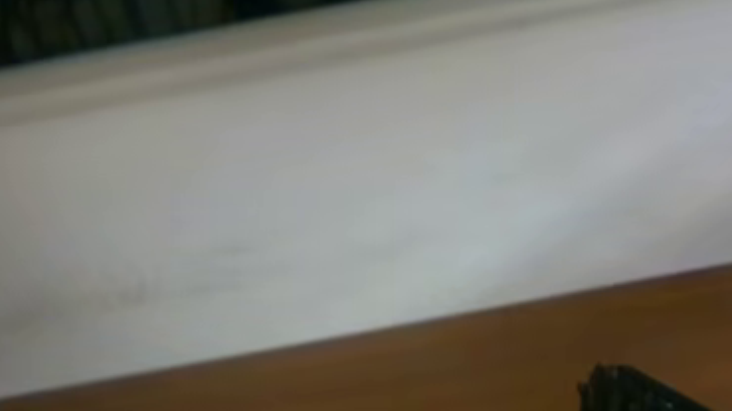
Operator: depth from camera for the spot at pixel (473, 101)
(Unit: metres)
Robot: about 0.602 metres
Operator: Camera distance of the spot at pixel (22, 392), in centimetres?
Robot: about 74.1 centimetres
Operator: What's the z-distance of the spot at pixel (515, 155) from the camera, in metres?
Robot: about 0.650 metres
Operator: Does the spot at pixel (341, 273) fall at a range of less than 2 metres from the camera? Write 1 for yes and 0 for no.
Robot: 1
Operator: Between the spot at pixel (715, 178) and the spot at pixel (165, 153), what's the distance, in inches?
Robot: about 22.6 inches
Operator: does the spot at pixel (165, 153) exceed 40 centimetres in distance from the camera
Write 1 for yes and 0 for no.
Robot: 1
